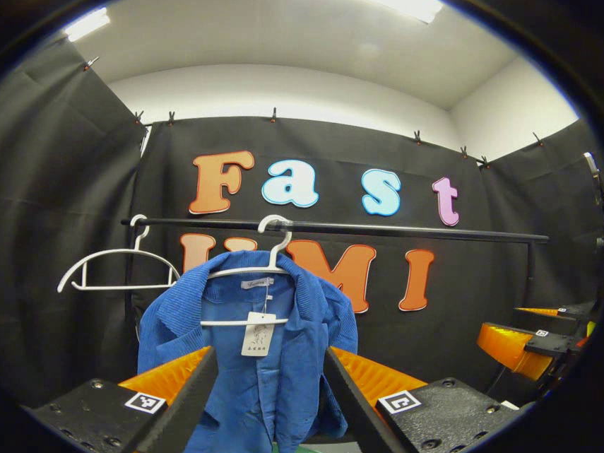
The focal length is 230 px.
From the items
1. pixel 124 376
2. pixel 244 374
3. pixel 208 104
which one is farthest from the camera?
pixel 208 104

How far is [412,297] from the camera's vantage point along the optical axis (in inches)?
34.74

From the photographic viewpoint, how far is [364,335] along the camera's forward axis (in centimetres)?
82.5

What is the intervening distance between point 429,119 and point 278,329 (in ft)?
7.444

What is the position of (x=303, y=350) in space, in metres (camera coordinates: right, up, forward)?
(0.008, -0.238, 0.332)

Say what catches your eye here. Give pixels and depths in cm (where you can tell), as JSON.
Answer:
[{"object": "blue corduroy jacket", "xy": [275, 392], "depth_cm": 32.3}, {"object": "empty white hanger", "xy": [117, 265]}, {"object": "black rail", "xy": [388, 231], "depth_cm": 31.9}]

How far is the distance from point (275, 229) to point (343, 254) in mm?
567

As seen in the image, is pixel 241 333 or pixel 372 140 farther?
pixel 372 140

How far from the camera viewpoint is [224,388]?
0.297 metres

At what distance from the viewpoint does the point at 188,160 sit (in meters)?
0.955

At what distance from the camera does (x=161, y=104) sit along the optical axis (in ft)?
3.936

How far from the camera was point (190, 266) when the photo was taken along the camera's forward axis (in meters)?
0.845

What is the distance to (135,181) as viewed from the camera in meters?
0.901

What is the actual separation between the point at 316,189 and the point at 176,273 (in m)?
0.659

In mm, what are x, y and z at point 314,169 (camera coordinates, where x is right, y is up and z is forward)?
(57, 284, 972)

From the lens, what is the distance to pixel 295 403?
29.5 cm

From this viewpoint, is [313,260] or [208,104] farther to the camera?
[208,104]

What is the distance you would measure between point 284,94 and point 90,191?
1387 millimetres
